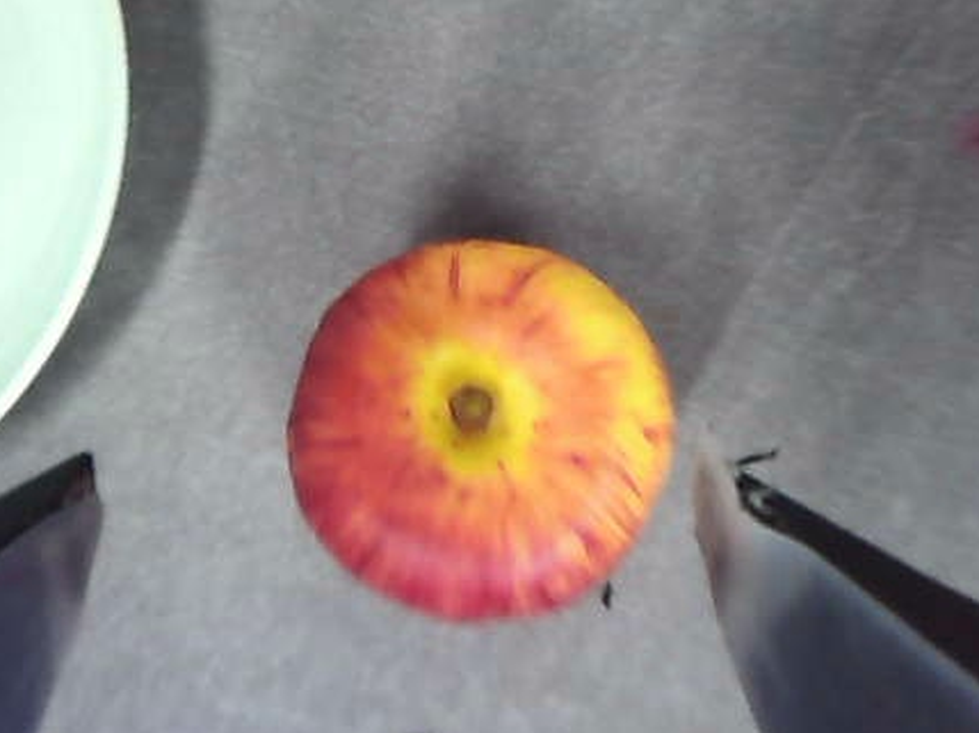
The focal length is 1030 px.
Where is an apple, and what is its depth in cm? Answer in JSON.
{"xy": [482, 425], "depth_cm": 17.5}
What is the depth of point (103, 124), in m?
0.221
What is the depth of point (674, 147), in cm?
23.9
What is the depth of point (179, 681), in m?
0.234
